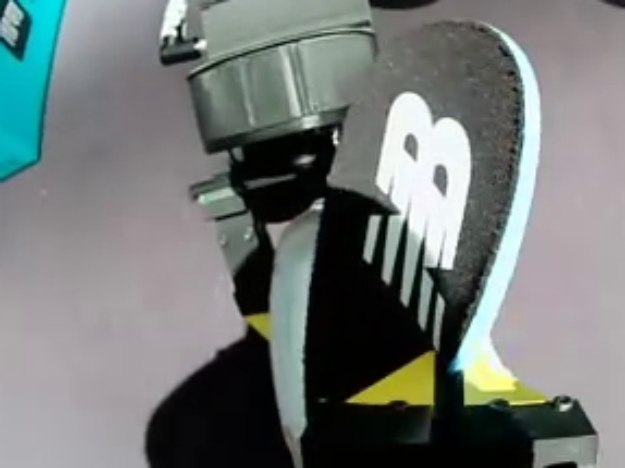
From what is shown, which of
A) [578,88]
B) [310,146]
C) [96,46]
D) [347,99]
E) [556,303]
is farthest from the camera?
[96,46]

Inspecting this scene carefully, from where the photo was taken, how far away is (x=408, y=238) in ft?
0.358

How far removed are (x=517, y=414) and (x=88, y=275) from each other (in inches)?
12.31

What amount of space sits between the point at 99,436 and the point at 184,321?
0.117m

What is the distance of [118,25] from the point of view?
14.80 inches

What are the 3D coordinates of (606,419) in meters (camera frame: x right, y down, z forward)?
(0.159, 0.115, 0.212)

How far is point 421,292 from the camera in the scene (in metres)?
0.106

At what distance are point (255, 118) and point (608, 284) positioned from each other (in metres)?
0.222

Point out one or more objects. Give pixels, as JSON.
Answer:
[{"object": "insole", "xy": [427, 170]}]

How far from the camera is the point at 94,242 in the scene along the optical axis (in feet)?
1.047

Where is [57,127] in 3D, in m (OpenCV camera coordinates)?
(-0.234, -0.082, 0.360)

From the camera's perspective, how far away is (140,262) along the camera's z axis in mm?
305

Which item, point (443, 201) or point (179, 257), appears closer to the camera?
point (443, 201)

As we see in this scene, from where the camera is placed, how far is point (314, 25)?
0.530 ft

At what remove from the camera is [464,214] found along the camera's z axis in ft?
0.339

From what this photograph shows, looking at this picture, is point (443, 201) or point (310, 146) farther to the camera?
point (310, 146)

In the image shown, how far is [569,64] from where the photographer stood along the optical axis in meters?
0.269

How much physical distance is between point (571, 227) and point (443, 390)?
0.661 feet
